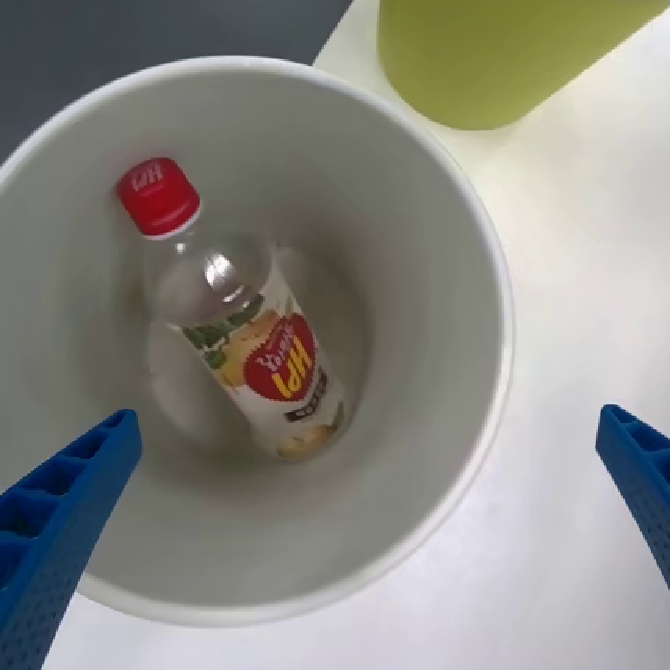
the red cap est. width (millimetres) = 30
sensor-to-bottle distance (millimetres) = 293
